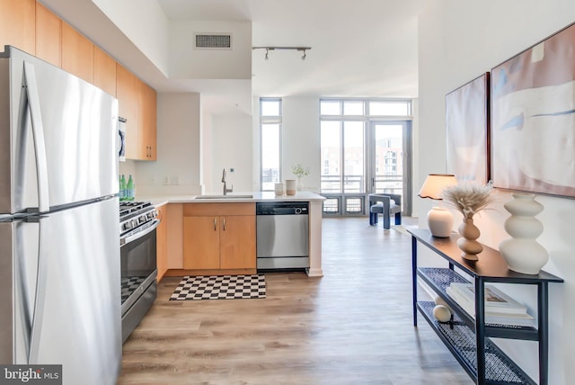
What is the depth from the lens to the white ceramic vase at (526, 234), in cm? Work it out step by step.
Edge pixels: (523, 193), (523, 274)
Physical span across the line of sight ≈ 38.2 cm
Apparent span = 274 - 193 = 81 px
Focal length ≈ 300 px
Depth = focal length · physical span / apparent span = 300 · 38.2 / 81 = 141.5 cm
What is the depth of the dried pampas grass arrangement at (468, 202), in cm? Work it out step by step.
Edge pixels: (443, 197), (494, 197)
Physical span across the line of sight ≈ 28.6 cm
Apparent span = 494 - 443 = 51 px
Depth = focal length · physical span / apparent span = 300 · 28.6 / 51 = 168.2 cm
